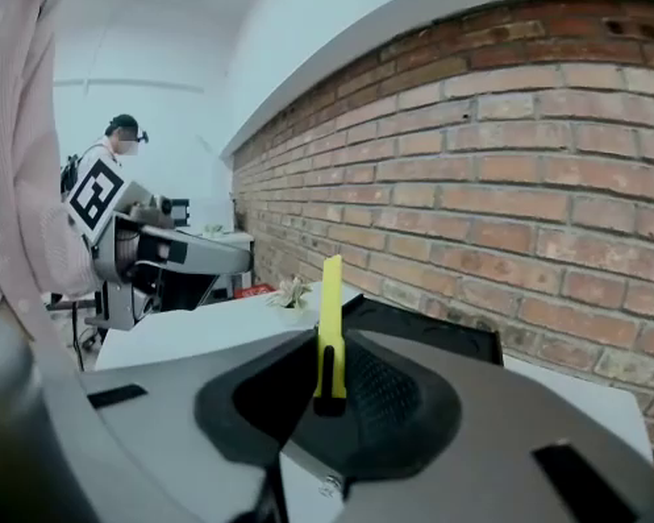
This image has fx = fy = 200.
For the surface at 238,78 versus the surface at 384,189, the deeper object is the surface at 238,78.
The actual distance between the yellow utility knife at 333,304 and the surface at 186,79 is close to 94.5 in.
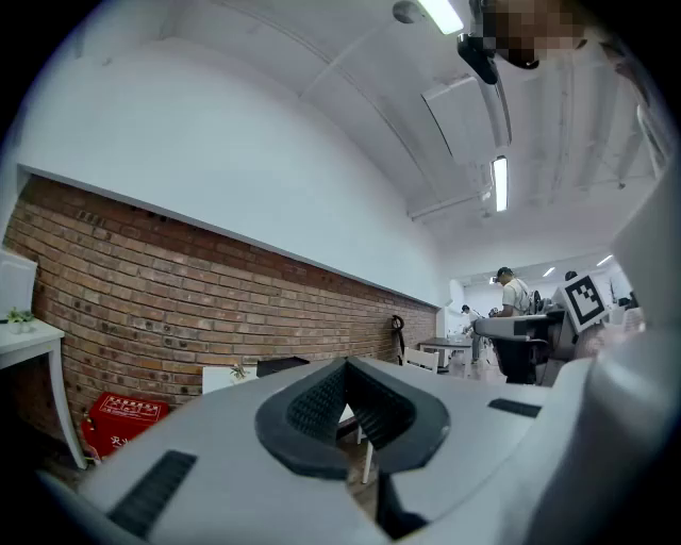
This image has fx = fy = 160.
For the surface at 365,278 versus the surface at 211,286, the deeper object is the surface at 365,278.
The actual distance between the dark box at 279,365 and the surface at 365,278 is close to 37.3 in.
